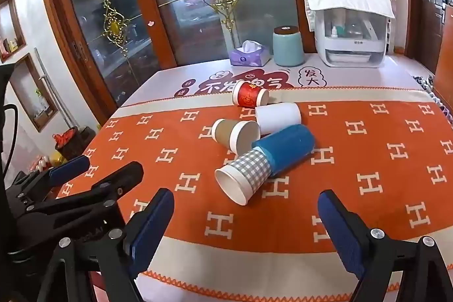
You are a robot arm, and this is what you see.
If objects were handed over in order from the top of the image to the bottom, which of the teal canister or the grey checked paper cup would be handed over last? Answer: The grey checked paper cup.
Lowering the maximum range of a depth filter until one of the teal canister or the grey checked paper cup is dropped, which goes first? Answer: The teal canister.
